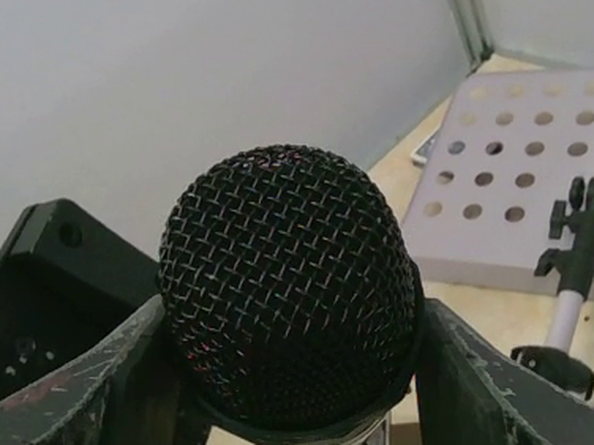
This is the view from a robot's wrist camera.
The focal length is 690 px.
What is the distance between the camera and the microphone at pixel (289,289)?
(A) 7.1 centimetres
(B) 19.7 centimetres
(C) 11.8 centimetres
C
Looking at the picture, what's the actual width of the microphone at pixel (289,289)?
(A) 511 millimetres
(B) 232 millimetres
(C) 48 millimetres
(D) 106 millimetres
C
